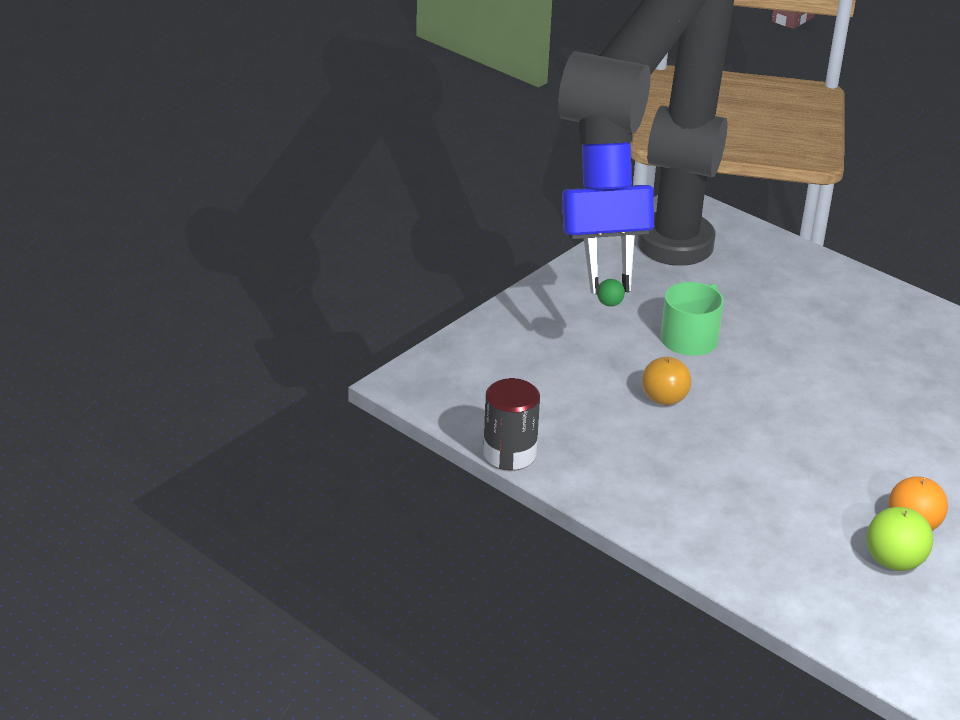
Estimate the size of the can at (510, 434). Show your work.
Actual size ≈ 12.7 cm
Endpoints: (509, 470), (513, 378)
Size in pixels = √((513 - 509)² + (470 - 378)²) = 92 px
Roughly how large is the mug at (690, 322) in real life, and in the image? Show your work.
Actual size ≈ 11.7 cm
Endpoints: (687, 354), (696, 282)
Size in pixels = √((696 - 687)² + (354 - 282)²) = 73 px
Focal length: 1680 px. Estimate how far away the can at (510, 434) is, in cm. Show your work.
Distance from the camera = focal length × actual size / size in pixels = 1680 × 12.7 / 92 = 231.9 cm
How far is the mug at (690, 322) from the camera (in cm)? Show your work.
Distance from the camera = focal length × actual size / size in pixels = 1680 × 11.7 / 73 = 269.3 cm
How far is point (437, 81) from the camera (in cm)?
467.8
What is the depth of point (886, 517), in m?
2.155
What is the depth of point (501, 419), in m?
2.265
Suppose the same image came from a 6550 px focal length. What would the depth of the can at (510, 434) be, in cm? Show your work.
Distance from the camera = focal length × actual size / size in pixels = 6550 × 12.7 / 92 = 904.2 cm
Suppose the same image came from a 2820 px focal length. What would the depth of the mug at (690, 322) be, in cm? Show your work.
Distance from the camera = focal length × actual size / size in pixels = 2820 × 11.7 / 73 = 452.0 cm
